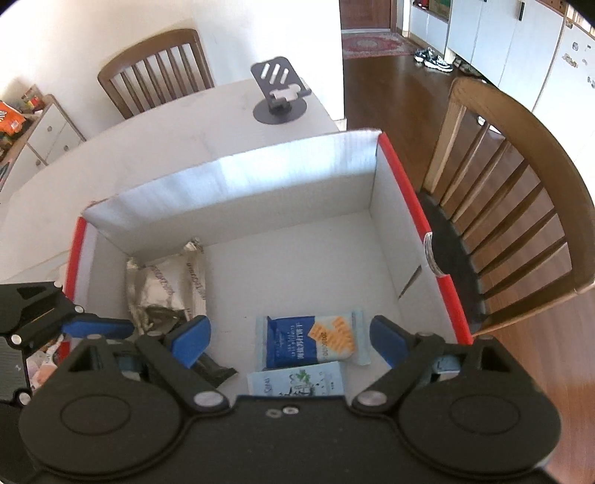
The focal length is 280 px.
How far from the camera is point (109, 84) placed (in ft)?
2.515

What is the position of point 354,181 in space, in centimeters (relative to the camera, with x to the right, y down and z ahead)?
(5.5, -6.4, 23.7)

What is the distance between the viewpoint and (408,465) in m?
0.036

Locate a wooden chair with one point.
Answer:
(556, 162)

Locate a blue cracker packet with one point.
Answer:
[312,342]

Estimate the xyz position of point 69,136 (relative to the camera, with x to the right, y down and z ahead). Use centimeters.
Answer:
(-102.0, -53.7, 87.2)

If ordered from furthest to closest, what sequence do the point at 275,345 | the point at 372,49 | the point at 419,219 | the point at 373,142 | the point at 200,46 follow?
the point at 372,49 > the point at 200,46 > the point at 275,345 > the point at 373,142 > the point at 419,219

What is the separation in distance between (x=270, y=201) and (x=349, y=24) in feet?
9.239

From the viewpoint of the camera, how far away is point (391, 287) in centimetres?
24.3

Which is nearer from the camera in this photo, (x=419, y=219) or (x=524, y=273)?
(x=419, y=219)

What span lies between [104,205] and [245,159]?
0.133m

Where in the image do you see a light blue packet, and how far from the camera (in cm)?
(297, 379), 19.0 cm

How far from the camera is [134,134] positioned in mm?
420

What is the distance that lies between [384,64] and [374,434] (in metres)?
2.340

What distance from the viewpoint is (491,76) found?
1230mm

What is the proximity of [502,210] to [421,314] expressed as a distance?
46.91 inches

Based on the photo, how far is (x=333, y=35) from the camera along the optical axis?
87.6 cm

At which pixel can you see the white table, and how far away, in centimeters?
(167, 149), 37.9 centimeters

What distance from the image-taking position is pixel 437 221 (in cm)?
60.1

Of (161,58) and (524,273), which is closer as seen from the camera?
(524,273)

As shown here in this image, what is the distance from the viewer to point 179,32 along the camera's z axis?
27.18 inches

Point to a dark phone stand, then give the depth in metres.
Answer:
(279, 92), 0.324 metres
